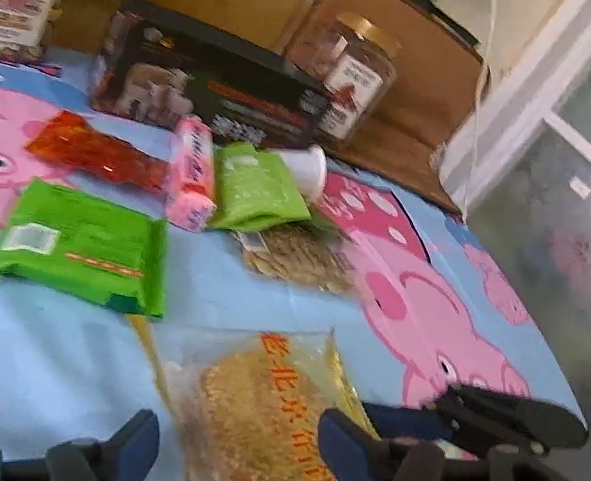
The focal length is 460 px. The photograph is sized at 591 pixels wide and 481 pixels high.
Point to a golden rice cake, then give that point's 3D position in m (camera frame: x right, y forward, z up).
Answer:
(265,418), at (-0.010, 0.156, -0.064)

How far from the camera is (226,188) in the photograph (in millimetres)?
292

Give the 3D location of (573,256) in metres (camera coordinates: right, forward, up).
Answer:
(0.421, 0.601, -0.008)

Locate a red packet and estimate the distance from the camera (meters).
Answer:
[96, 157], 0.249 meters

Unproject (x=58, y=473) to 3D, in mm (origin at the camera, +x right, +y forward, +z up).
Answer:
(-44, 69, -43)

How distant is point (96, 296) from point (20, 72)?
0.254 metres

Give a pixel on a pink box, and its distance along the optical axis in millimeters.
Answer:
(194, 170), 271 millimeters

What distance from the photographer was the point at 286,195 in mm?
289

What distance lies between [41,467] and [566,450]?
0.703ft

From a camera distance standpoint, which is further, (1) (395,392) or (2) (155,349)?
(1) (395,392)

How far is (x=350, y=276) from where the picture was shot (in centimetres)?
32.0

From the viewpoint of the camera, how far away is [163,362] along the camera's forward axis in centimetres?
17.4

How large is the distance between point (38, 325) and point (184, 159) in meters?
0.150

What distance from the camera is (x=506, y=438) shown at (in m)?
0.184

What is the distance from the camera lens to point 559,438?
18.2cm

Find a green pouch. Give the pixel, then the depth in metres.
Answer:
(255, 189), 0.289 metres

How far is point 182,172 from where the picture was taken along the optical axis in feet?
0.860

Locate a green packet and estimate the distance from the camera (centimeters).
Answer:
(80, 250), 17.5 centimeters

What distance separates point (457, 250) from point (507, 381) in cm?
21.2

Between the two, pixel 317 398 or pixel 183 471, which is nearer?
pixel 183 471

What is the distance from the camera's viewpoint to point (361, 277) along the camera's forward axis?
33.4 cm

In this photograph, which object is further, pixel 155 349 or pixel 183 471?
pixel 155 349
